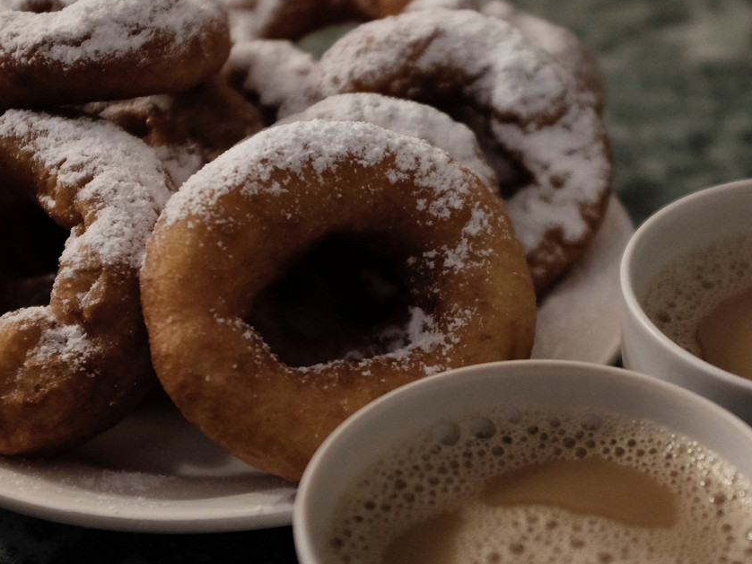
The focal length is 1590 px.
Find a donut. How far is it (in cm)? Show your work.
Position in the image: (288, 226)
Endpoints: (151, 341), (504, 216)
Apparent size = sqrt((504 - 151)**2 + (341 - 216)**2) = 374 px
Real size ~ 8.8 cm
Depth = focal length * real size / apparent size = 1590 * 8.8 / 374 = 37.4 cm
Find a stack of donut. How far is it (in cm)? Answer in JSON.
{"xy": [231, 191], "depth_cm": 36.7}
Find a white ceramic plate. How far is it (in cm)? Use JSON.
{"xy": [156, 430], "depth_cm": 39.7}
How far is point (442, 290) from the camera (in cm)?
38.6
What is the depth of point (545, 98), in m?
0.442
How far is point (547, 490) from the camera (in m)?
0.326
